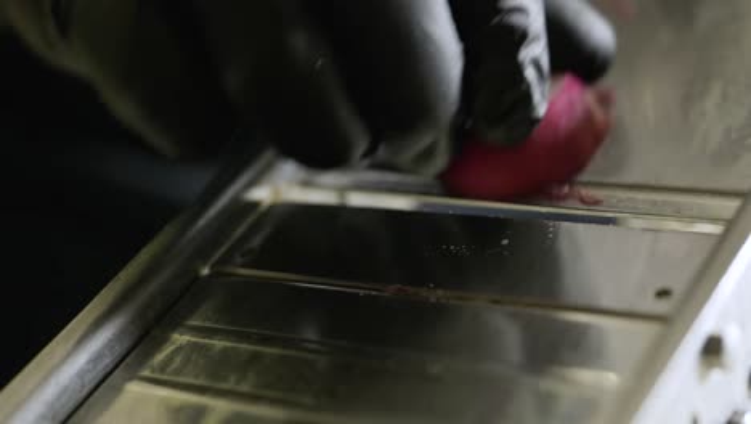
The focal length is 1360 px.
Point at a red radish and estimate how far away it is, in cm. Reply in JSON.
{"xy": [538, 151], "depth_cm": 28.4}
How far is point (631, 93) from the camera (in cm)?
32.3
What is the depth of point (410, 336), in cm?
25.9
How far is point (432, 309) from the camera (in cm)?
26.4
